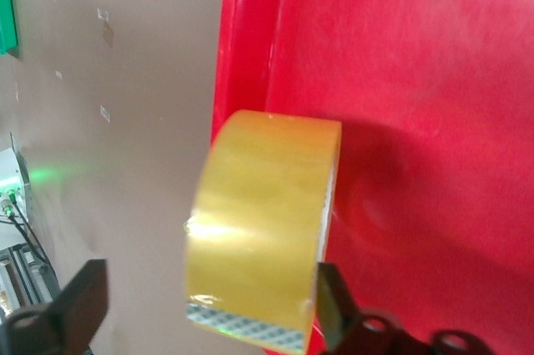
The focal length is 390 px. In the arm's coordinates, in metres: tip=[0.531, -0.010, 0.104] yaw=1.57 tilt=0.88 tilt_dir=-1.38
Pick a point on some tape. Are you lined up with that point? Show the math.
Tape: pixel (264, 222)
Where the gripper would land, going straight down: (215, 273)
Offset right in the picture ≈ 0.013 m
Offset up in the picture ≈ 0.024 m
Picture right, in the arm's axes = (cos(yaw), sin(yaw)) = (cos(1.57), sin(1.57)) = (0.001, 1.000)
Picture up, in the arm's axes = (-sin(yaw), cos(yaw)) = (-1.000, 0.001)
Move = offset right × picture right + offset up × picture up = 0.013 × (0.001, 1.000) + 0.024 × (-1.000, 0.001) = (-0.024, 0.013) m
New position = tip + move = (0.531, -0.010) + (-0.024, 0.013) = (0.507, 0.003) m
Length of the move = √((-0.024)² + 0.013²) = 0.027 m
Lined up (within 0.02 m)? 0.027 ≥ 0.02, so no
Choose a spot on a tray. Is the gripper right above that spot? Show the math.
Tray: pixel (417, 43)
Where the gripper would land, going straight down: (215, 273)
Offset right in the picture ≈ 0.028 m
Offset up in the picture ≈ 0.093 m
Picture right, in the arm's axes = (cos(yaw), sin(yaw)) = (cos(1.57), sin(1.57)) = (0.001, 1.000)
Picture up, in the arm's axes = (-sin(yaw), cos(yaw)) = (-1.000, 0.001)
Move = offset right × picture right + offset up × picture up = 0.028 × (0.001, 1.000) + 0.093 × (-1.000, 0.001) = (-0.093, 0.028) m
New position = tip + move = (0.531, -0.010) + (-0.093, 0.028) = (0.438, 0.018) m
Length of the move = √((-0.093)² + 0.028²) = 0.097 m
Lined up (within 0.02 m)? 0.097 ≥ 0.02, so no
